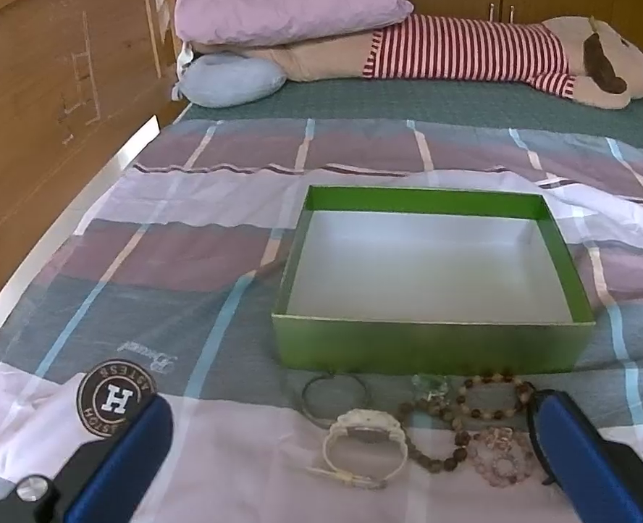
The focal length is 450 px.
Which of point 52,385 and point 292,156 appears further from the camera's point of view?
point 292,156

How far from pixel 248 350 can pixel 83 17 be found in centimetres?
62.6

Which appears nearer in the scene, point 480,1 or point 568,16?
point 568,16

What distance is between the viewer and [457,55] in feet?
3.280

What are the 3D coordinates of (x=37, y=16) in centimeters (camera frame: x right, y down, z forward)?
(-42.3, -35.6, 48.0)

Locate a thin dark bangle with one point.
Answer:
(334,392)

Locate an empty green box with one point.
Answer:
(434, 345)

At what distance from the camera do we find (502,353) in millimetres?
355

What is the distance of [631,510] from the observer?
57 millimetres

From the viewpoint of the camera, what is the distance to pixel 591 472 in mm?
74

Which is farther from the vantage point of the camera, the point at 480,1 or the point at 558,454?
the point at 480,1

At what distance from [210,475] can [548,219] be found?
0.425 metres

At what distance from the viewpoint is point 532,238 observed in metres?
0.498

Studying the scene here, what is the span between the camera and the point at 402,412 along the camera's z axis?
1.185 ft

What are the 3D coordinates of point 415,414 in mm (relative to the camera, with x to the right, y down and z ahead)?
(79, 131, 358)

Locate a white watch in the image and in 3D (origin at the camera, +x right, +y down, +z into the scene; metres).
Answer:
(361, 440), at (0.031, 0.147, 0.344)

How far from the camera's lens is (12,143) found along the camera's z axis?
0.484 m

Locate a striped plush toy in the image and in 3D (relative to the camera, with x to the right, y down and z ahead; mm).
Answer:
[470, 55], at (368, -524, 996)

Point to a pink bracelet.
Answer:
(502, 457)

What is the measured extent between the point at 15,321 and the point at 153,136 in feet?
1.791

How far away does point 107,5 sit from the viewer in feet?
2.145

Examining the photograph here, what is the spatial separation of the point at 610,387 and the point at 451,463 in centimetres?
17.9
